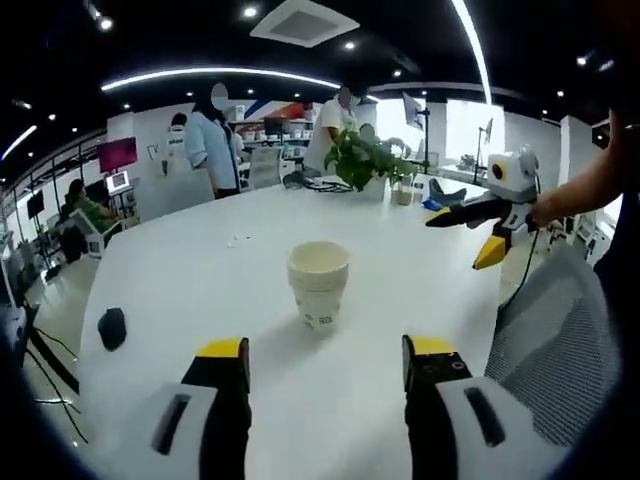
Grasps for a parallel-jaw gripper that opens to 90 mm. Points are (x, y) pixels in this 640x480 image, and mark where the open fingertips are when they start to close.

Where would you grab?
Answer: [[281, 278], [355, 275]]

